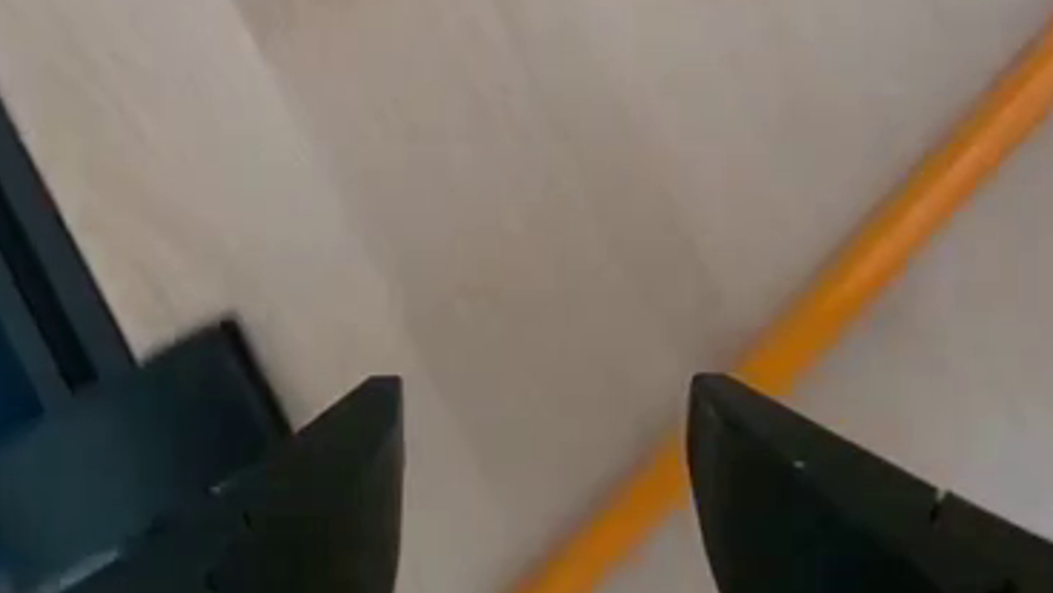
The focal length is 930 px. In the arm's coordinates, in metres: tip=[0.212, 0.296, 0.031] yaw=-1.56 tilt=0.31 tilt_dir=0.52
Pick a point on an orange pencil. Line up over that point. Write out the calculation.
Orange pencil: at (908, 222)
Where the gripper would land: (556, 339)
Error right in the image ≈ 0.052 m
Error up in the image ≈ 0.019 m
Image right, in the arm's axes = (cos(yaw), sin(yaw)) = (cos(-1.56), sin(-1.56)) = (0.011, -1.000)
Image up, in the arm's axes = (-sin(yaw), cos(yaw)) = (1.000, 0.011)
Move = error right × image right + error up × image up = 0.052 × (0.011, -1.000) + 0.019 × (1.000, 0.011) = (0.020, -0.052) m
New position = tip + move = (0.212, 0.296) + (0.020, -0.052) = (0.232, 0.244) m
Distance to move = √(0.020² + (-0.052)²) = 0.056 m
Lined up to begin with (within 0.02 m)? 0.056 ≥ 0.02, so no
